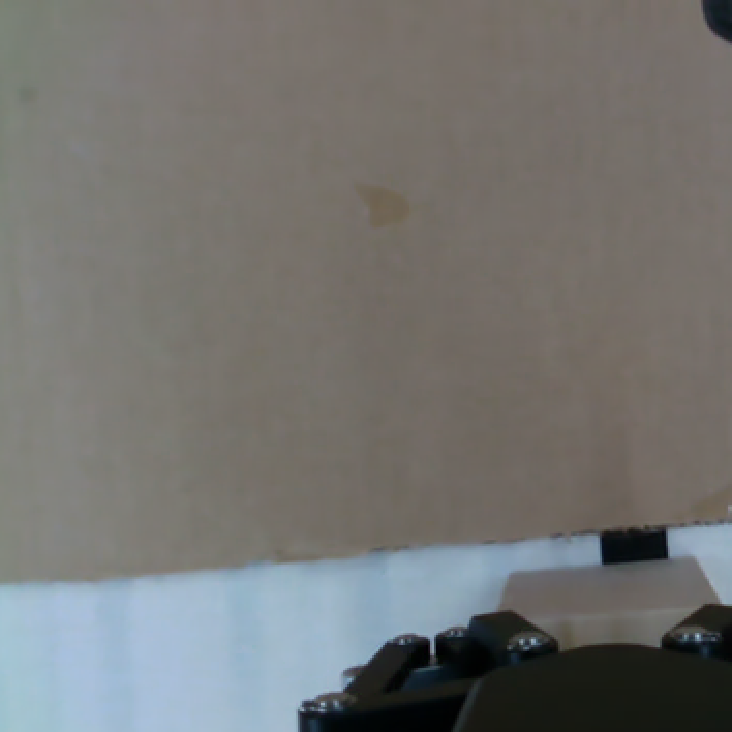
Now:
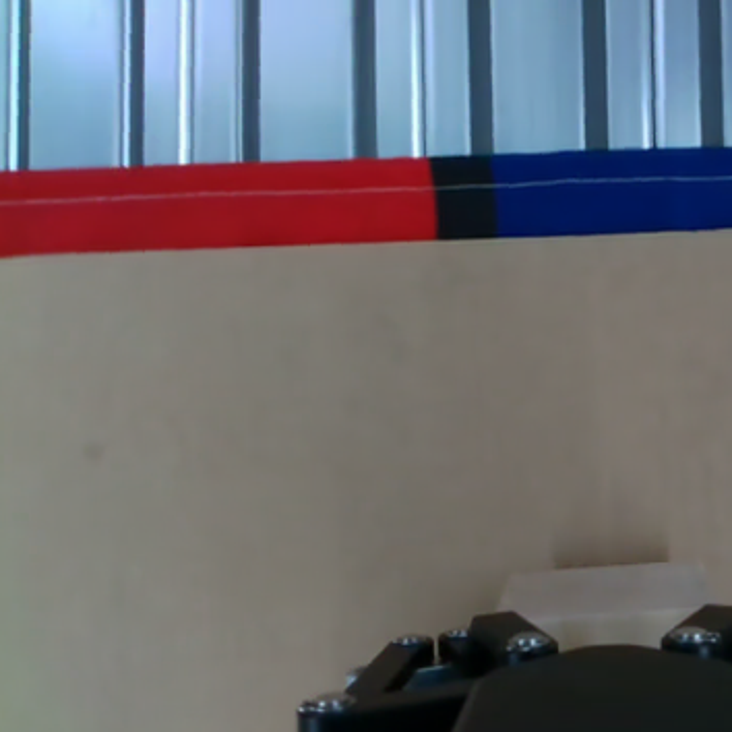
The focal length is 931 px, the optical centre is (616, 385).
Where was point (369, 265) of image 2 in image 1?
out of view
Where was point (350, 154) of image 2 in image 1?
out of view
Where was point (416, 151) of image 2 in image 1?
out of view
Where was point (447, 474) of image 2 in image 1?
out of view
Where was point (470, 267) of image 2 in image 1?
out of view
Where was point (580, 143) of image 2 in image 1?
out of view
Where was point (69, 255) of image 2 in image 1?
out of view
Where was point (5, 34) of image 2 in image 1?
out of view
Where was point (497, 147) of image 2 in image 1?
out of view
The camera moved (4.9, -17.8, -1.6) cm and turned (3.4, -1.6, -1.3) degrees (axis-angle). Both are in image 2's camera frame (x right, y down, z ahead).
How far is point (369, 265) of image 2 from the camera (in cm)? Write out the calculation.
In image 1: out of view, so can't triangulate
Estimated depth ≈ 31.4 cm
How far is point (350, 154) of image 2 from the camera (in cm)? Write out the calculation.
In image 1: out of view, so can't triangulate
Estimated depth ≈ 32.0 cm
